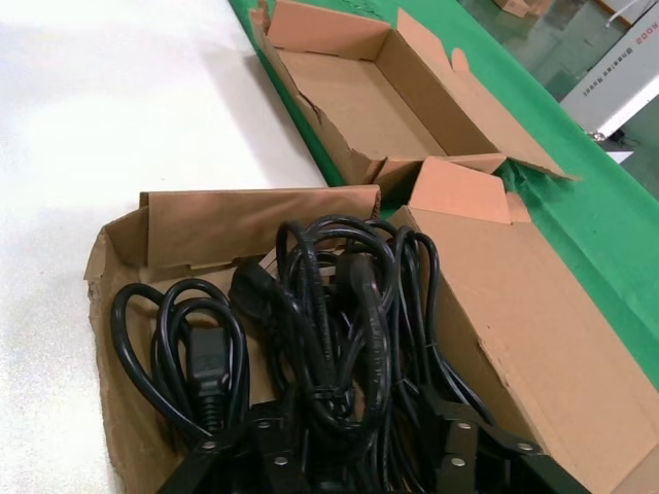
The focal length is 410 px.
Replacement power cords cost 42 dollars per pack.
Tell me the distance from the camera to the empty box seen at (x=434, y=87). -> It's roughly 0.490m from the lens.
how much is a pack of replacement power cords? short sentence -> A pack costs 42 dollars.
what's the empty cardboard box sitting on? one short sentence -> The empty box is sitting on a green covering.
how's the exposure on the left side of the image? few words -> very bright, nearly washed out
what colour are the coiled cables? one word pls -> Black
